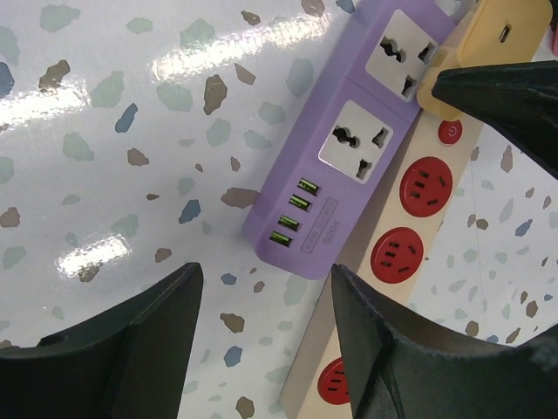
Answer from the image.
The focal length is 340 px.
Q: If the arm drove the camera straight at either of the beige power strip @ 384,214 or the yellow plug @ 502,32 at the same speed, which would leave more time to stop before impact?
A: the beige power strip
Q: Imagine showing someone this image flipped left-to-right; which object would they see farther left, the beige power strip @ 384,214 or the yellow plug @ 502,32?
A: the yellow plug
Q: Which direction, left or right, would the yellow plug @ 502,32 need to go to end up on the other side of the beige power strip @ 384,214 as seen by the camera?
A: left
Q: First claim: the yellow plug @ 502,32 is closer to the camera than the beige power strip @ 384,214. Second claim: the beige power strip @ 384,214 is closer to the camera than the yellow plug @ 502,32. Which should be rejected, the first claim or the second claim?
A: the second claim
